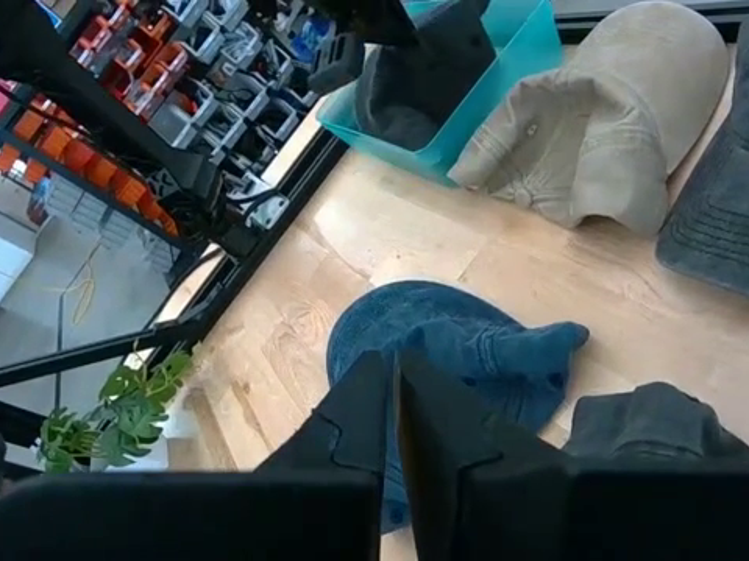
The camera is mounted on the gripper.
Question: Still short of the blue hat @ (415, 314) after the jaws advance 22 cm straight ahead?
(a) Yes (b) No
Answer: a

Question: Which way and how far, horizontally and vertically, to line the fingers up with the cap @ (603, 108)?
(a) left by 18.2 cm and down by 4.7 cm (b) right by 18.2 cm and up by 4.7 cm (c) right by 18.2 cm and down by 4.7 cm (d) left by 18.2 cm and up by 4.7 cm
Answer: b

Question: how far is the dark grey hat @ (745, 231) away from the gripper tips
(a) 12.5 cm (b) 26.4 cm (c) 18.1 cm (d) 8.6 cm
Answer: b

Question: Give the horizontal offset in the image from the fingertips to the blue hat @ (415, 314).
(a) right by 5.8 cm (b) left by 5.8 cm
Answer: a

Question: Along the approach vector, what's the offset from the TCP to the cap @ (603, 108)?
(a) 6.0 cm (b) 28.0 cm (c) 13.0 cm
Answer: b

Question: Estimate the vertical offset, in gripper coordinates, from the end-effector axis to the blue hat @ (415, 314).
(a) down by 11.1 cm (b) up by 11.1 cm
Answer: a

